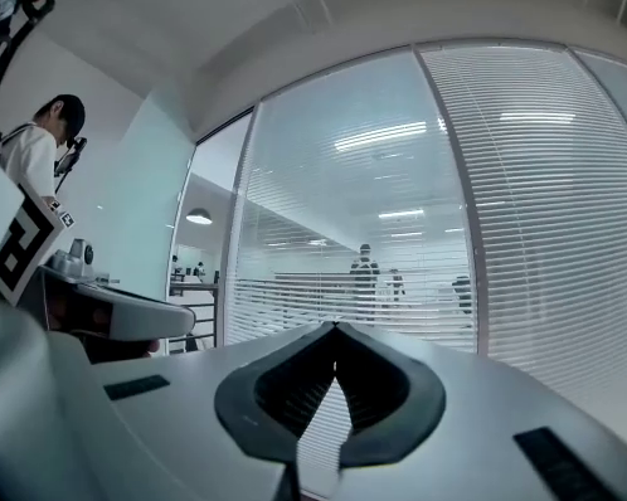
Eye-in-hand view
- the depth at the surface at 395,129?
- 581 millimeters
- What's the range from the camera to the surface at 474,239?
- 418 millimeters
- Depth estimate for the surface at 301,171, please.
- 763 millimeters
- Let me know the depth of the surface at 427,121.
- 522 millimeters
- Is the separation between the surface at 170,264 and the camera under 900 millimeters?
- No
